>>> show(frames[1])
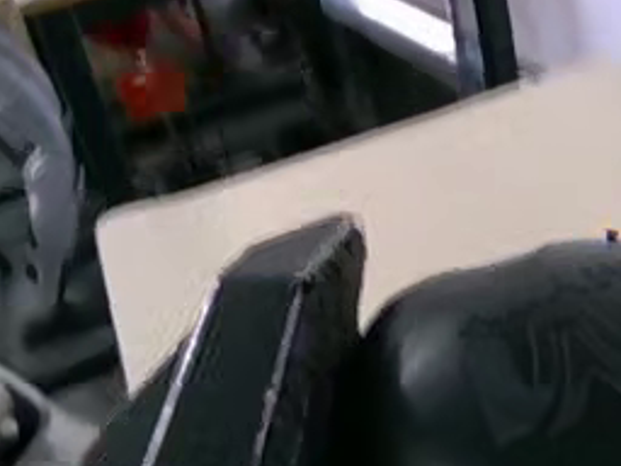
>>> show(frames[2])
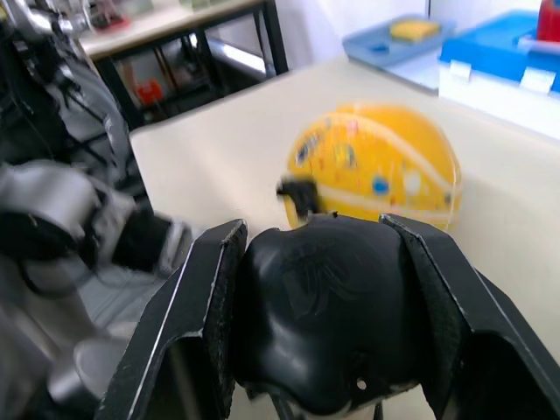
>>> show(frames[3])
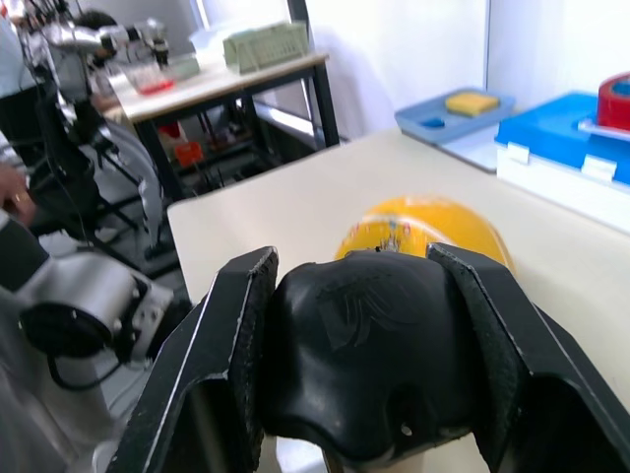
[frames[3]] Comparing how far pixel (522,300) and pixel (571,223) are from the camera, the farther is pixel (571,223).
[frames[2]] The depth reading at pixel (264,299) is 70 millimetres.
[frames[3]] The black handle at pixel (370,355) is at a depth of 64 millimetres.
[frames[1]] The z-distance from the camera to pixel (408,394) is 73 millimetres.
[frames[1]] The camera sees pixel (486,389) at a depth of 70 millimetres.
